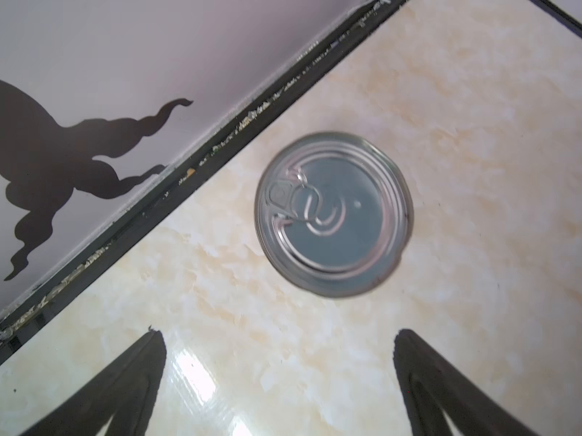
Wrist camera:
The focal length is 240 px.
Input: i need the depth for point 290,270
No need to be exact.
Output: 0.13 meters.
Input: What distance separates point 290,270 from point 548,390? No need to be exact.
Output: 0.27 meters.
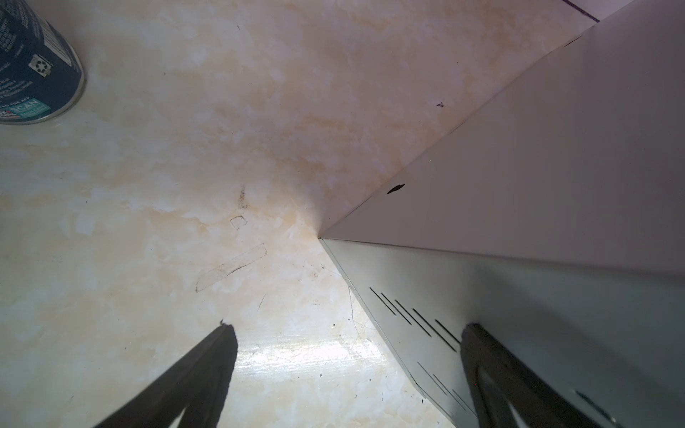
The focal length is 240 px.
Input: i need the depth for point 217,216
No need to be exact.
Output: 0.23 meters.
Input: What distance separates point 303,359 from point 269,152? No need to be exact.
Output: 0.21 meters.
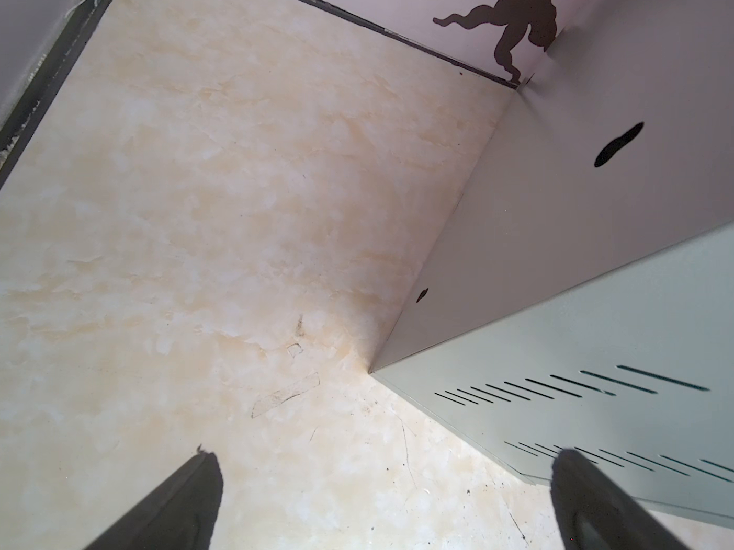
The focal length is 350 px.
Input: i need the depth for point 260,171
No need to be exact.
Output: 0.42 meters.
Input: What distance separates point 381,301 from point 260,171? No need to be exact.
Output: 0.20 meters.
